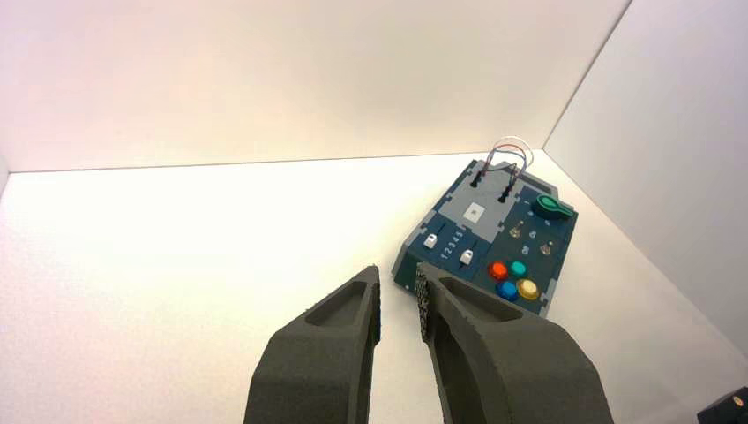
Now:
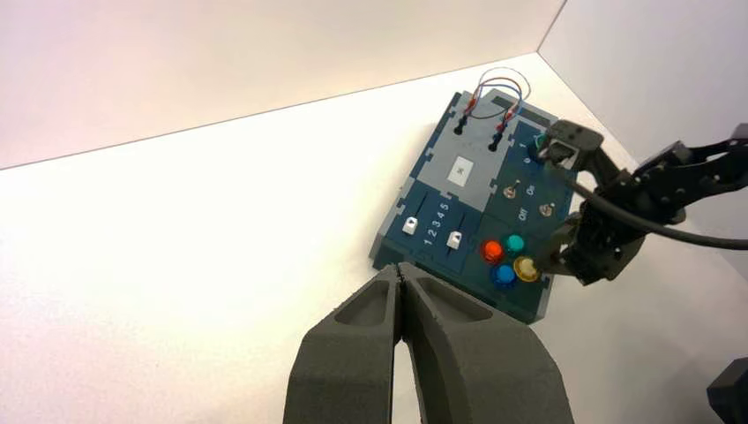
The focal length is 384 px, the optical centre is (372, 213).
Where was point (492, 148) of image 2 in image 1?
[501, 201]
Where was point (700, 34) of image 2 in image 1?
[669, 134]
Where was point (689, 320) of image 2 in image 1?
[685, 375]
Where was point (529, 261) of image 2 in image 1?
[530, 284]
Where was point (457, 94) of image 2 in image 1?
[474, 161]
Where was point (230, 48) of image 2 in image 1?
[304, 102]
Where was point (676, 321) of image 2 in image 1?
[672, 374]
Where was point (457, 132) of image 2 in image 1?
[472, 185]
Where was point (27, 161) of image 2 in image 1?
[131, 164]
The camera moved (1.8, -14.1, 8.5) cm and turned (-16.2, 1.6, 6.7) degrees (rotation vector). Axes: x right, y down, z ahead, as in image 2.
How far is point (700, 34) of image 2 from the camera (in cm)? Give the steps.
In image 1: (669, 134)
Lens distortion: small
Corrected for the turn = (669, 134) rotated by (16.2, -1.6, -6.7) degrees = (668, -25)
Parallax in y = -25 - 34 = -59 px
Pixels from centre = -25 - 213 = -238 px
Depth = (focal length * move down - pixels from centre * move ahead) / parallax = (384 * (-14.1) - (-238) * 8.5) / (-59) = (-5414.4 - (-2023)) / (-59) = -3391.4 / (-59) = 57.5 cm
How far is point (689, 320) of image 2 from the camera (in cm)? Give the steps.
In image 1: (685, 375)
Lens distortion: small
Corrected for the turn = (685, 375) rotated by (16.2, -1.6, -6.7) degrees = (659, 223)
Parallax in y = 223 - 320 = -97 px
Pixels from centre = 223 - 213 = 10 px
Depth = (focal length * move down - pixels from centre * move ahead) / parallax = (384 * (-14.1) - 10 * 8.5) / (-97) = (-5414.4 - 85) / (-97) = -5499.4 / (-97) = 56.7 cm
